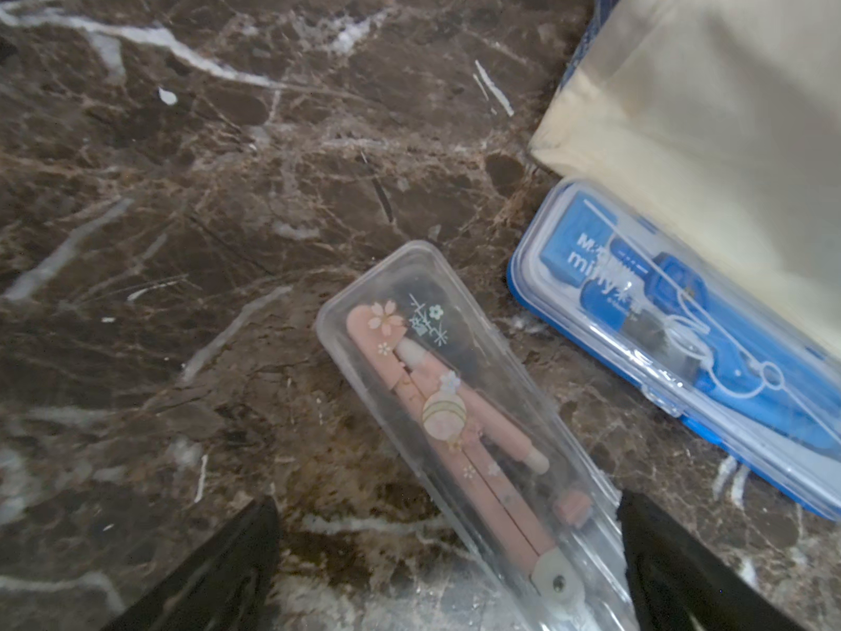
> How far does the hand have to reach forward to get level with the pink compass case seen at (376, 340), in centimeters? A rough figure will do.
3 cm
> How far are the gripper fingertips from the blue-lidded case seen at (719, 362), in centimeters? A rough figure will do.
11 cm
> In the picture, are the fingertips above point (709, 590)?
yes
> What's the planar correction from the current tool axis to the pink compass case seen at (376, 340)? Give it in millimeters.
left 21 mm, up 35 mm
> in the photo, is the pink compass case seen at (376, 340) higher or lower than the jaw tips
higher
